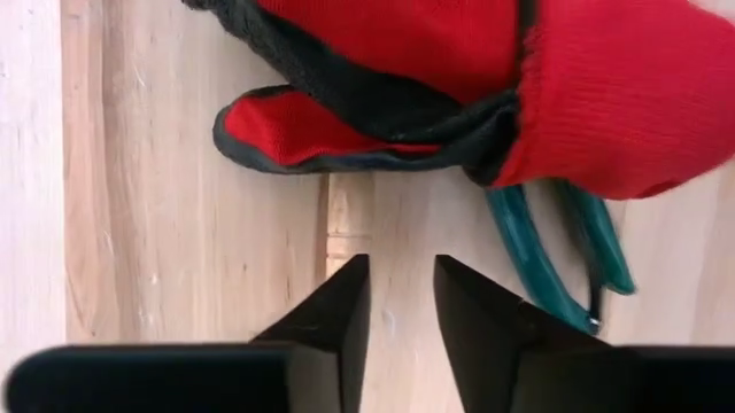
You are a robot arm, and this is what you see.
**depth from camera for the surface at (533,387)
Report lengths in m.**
0.053 metres.

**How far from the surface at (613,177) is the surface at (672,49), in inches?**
1.2 inches.

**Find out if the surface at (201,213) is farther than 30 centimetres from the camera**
No.

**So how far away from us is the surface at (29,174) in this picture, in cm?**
13.5 centimetres.

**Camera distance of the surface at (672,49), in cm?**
8.5 centimetres.

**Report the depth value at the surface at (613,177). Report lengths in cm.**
9.1 centimetres.

